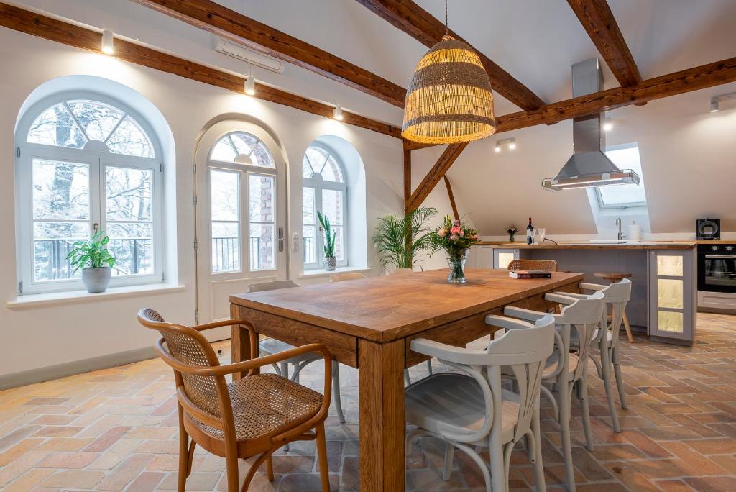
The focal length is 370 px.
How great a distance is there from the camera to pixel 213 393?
117 cm

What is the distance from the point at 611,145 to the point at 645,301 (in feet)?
7.99

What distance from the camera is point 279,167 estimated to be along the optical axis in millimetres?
4309

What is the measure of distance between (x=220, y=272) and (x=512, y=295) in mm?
3024

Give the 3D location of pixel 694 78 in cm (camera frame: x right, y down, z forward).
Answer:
(328, -168, 373)

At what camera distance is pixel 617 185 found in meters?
5.91

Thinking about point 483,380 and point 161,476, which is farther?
point 161,476

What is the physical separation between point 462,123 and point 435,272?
1.16m

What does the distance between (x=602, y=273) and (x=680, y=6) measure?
2671 mm

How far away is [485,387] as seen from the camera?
1.13 metres

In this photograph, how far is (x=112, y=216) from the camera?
3363 mm

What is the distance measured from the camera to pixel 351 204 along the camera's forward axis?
18.1 feet

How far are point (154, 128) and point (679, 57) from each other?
17.8ft

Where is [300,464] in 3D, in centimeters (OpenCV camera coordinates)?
(-32, 104, 177)

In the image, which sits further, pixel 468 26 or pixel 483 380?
pixel 468 26

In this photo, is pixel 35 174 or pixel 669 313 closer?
pixel 35 174

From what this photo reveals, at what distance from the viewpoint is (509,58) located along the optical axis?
4438 millimetres

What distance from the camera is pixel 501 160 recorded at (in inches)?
241

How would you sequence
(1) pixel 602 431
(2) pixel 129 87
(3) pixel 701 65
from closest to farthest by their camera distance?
(1) pixel 602 431, (2) pixel 129 87, (3) pixel 701 65

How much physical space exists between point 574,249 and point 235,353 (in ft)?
12.7

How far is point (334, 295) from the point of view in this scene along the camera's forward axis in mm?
1914

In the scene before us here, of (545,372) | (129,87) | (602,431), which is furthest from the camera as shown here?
(129,87)

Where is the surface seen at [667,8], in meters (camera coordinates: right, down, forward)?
(2.90, -2.30, 3.61)
